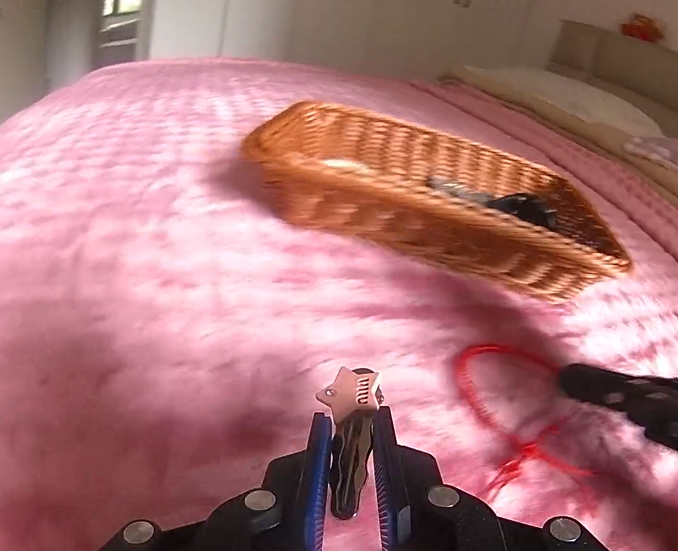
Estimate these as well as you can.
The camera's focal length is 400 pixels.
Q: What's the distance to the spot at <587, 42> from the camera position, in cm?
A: 133.7 cm
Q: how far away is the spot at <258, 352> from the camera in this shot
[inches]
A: 6.9 in
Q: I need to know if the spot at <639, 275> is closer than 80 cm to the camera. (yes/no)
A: yes
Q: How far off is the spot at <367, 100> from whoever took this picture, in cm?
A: 79.5 cm
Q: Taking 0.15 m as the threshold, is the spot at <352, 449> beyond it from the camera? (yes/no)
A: no
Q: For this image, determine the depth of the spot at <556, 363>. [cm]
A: 21.1 cm
